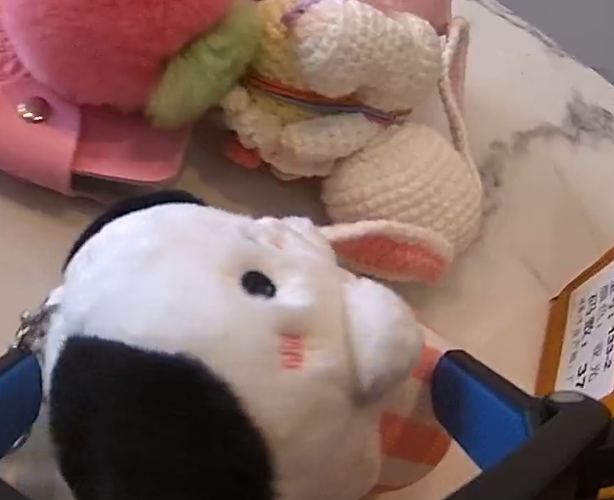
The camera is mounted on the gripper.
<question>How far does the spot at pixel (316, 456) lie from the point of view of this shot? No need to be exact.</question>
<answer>110 mm</answer>
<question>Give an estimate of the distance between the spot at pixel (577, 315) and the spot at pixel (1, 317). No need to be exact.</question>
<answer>213 mm</answer>
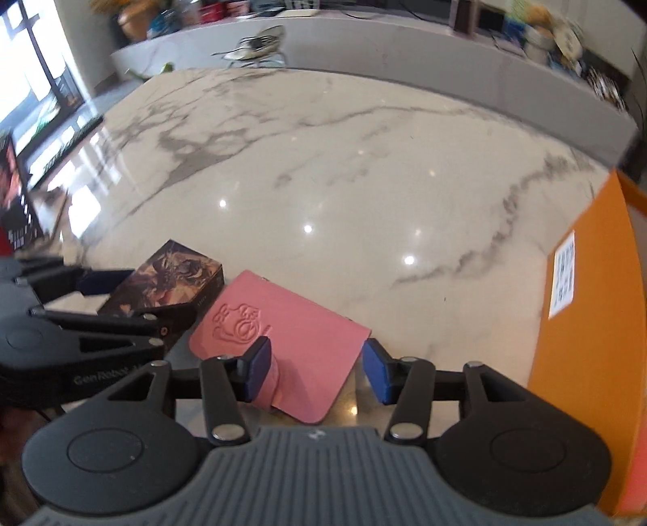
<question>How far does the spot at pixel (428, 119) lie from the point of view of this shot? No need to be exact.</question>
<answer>341 mm</answer>
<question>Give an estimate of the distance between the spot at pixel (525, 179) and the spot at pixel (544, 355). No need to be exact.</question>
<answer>218 mm</answer>
